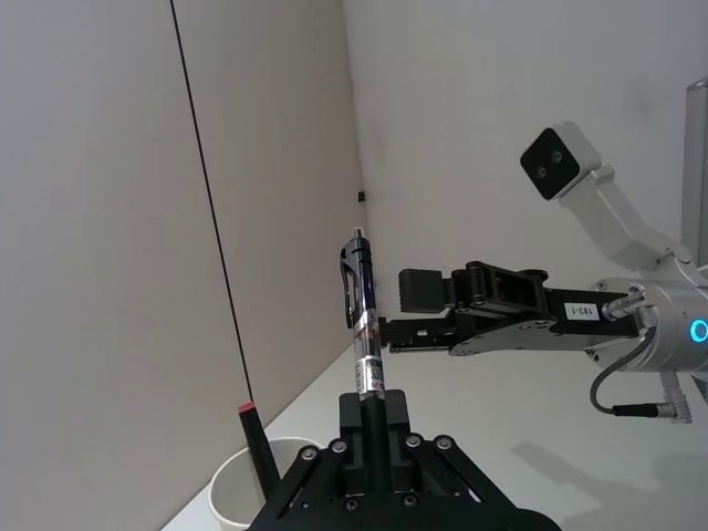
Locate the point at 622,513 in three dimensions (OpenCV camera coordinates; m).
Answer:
(0.231, 0.221, 0.374)

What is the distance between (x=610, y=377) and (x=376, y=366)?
0.563 m

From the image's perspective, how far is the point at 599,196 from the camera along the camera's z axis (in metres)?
0.295

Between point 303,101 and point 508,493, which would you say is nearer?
point 508,493

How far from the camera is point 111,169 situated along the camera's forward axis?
38.3 cm

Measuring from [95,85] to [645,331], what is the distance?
450mm

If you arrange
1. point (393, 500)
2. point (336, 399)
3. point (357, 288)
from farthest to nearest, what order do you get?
point (336, 399), point (357, 288), point (393, 500)

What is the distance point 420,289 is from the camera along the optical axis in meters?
0.189

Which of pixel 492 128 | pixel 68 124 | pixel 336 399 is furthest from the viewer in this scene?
pixel 492 128

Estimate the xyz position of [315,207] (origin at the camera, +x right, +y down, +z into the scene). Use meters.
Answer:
(-0.063, -0.081, 0.687)

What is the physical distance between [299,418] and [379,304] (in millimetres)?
344

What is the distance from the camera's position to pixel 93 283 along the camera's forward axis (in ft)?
1.200

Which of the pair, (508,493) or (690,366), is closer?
(690,366)

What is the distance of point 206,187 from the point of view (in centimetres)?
48.8

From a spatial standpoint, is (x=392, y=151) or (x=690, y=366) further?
(x=392, y=151)

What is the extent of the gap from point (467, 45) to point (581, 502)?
633mm

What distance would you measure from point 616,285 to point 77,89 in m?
0.430

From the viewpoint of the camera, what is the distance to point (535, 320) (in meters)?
0.207

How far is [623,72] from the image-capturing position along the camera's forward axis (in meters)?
0.609

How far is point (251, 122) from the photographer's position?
55.4 centimetres

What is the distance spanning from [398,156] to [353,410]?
0.670 meters

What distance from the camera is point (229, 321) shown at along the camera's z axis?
0.518m

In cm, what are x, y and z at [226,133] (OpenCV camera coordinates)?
(-15.3, -14.8, 51.4)
